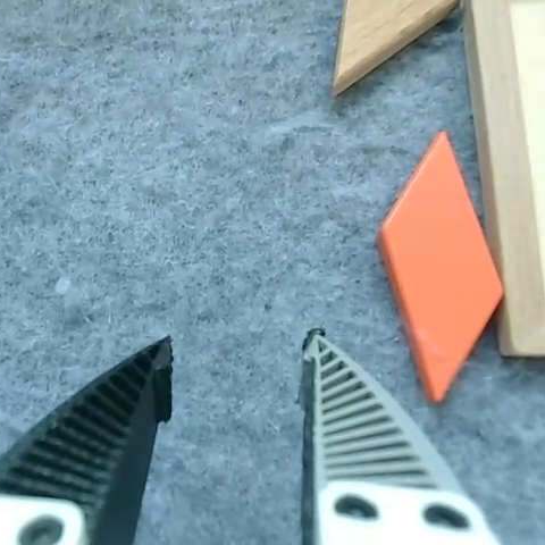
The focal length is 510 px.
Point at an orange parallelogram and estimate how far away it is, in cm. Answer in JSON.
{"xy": [439, 267], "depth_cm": 13.5}
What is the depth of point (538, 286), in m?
0.130
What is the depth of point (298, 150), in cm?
15.7
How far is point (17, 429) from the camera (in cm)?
15.5
